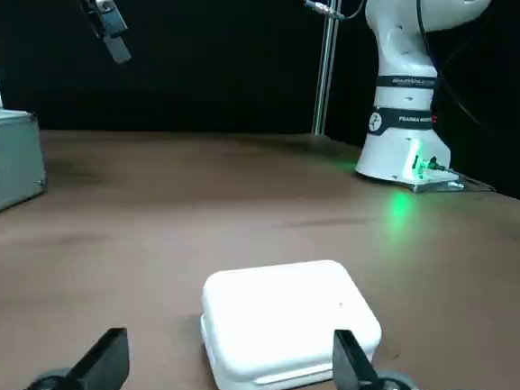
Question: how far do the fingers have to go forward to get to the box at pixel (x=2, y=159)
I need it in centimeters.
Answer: 29.5

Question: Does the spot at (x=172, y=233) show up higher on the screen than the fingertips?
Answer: yes

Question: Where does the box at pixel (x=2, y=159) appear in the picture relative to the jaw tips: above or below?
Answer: above

